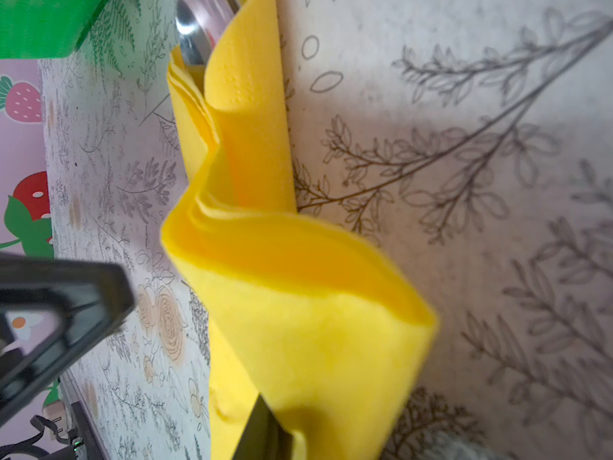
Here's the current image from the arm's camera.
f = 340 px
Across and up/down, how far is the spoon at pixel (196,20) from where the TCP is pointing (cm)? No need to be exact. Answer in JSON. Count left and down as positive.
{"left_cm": 3, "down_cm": -9}

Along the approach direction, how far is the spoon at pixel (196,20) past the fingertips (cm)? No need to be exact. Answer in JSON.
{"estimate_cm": 5}

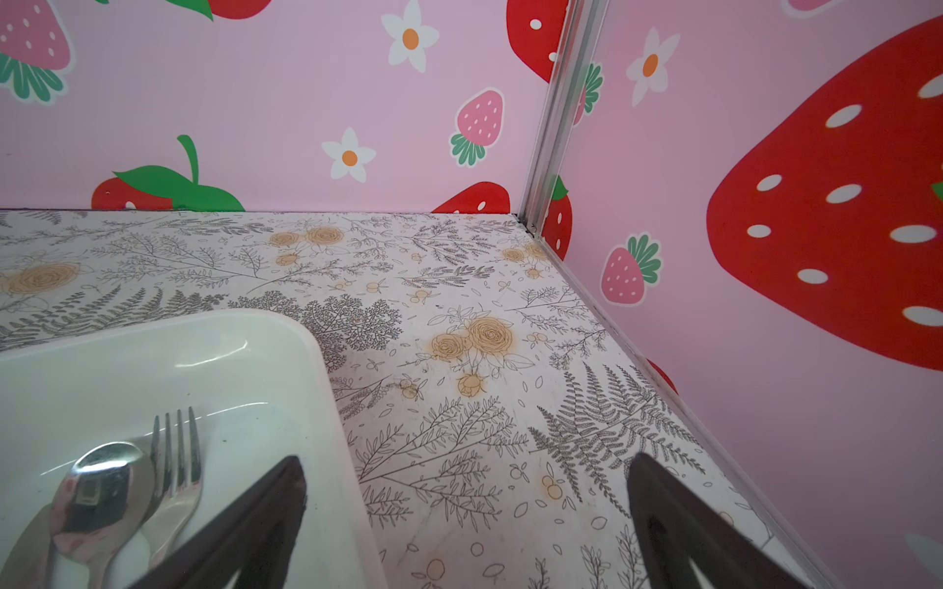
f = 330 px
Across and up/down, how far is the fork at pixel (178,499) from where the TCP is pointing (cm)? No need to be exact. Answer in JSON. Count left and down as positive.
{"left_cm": 14, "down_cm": 8}

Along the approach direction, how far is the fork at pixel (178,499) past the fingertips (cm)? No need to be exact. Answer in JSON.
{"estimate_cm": 4}

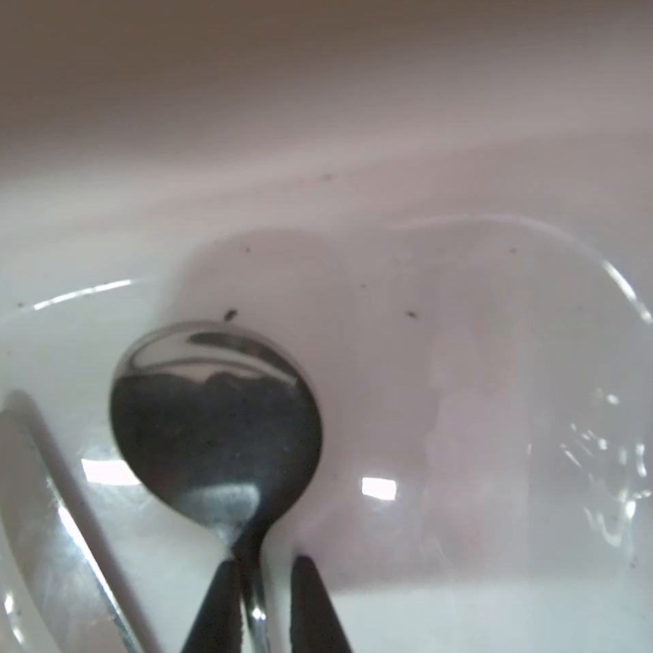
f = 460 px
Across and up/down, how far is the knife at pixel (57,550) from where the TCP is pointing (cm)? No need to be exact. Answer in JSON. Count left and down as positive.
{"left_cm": 4, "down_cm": -1}

